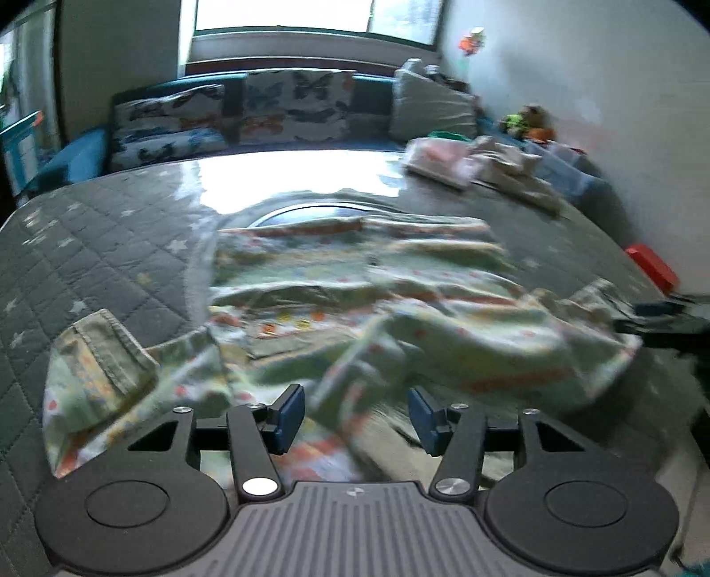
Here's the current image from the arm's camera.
[request] checking depth order, the grey quilted table at (98, 248) or the spot at (522, 470) nearer the camera?
[reply] The spot at (522, 470).
[request] Could you estimate how far the light green patterned garment at (355, 302) is from the camera?
[reply] About 296 millimeters.
[request] camera to the spot at (136, 131) distance pls
[reply] About 1210 millimeters.
[request] How far does the camera sit from the spot at (262, 251)?
[reply] About 326 millimeters.
